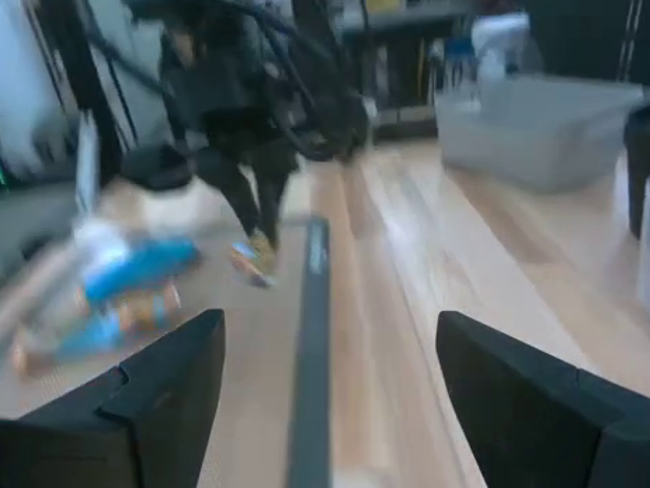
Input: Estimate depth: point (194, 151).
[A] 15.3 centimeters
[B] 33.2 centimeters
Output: [B] 33.2 centimeters
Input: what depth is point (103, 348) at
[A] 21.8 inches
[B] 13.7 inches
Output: [B] 13.7 inches
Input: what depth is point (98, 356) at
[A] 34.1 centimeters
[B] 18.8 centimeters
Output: [A] 34.1 centimeters
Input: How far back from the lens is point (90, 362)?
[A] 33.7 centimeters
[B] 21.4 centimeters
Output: [A] 33.7 centimeters
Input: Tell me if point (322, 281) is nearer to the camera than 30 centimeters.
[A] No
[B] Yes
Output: [A] No
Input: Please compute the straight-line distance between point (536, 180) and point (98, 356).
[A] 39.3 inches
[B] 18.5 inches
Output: [B] 18.5 inches
